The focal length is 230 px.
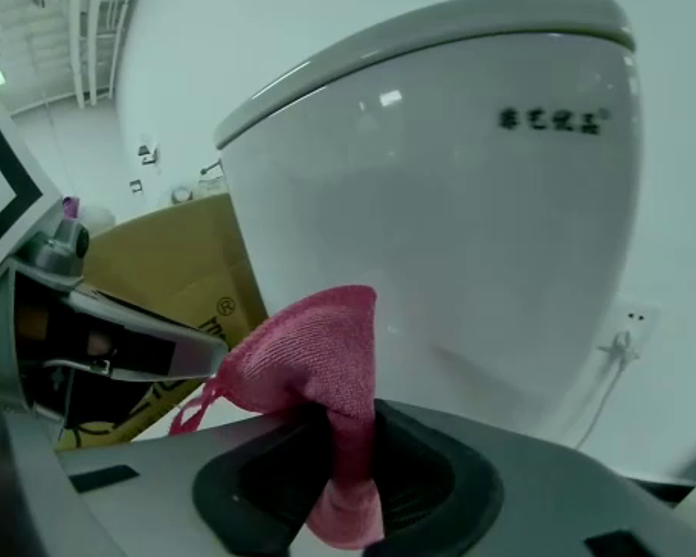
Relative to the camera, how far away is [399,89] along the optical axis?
0.099 m

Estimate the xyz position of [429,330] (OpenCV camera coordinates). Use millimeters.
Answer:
(58, 37, 155)

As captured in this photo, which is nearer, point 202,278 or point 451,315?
point 451,315

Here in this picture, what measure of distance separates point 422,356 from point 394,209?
0.112m

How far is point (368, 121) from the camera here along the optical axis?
0.384 ft

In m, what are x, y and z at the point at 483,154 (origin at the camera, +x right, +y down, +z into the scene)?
(0.062, -0.058, 0.091)

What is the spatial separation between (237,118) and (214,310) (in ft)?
1.006

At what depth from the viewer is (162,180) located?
3.820ft

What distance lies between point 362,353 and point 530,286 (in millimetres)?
94

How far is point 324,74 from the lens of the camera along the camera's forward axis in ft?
0.378

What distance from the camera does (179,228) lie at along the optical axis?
0.987 ft

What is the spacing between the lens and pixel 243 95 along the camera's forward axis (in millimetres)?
453

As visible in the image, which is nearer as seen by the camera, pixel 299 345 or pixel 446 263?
pixel 299 345

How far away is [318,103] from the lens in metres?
0.130

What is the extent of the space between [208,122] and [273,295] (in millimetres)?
705

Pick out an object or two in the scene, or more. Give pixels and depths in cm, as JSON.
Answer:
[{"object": "pink cloth", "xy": [313, 345], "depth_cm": 9.3}]

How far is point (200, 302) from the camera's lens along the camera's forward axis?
1.145 ft

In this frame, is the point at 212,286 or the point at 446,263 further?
the point at 212,286
